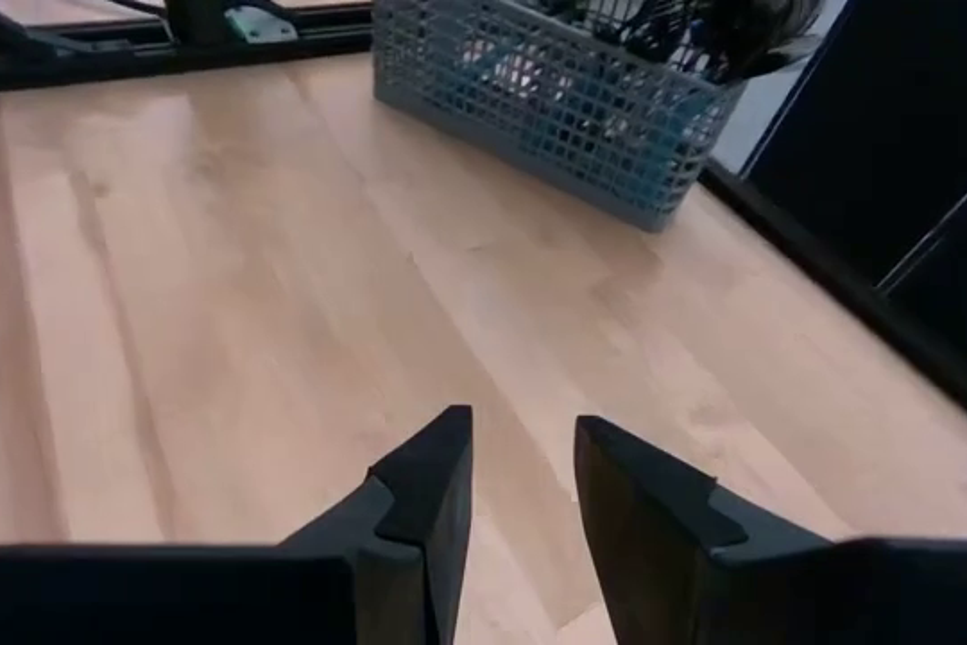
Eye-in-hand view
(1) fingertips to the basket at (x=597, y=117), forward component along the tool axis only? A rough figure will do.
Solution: 38 cm more.
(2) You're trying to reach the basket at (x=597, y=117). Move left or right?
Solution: I'm going with right.
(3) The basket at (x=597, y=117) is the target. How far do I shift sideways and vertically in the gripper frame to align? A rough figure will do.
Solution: It's 8 cm right and 5 cm up in the gripper's frame.
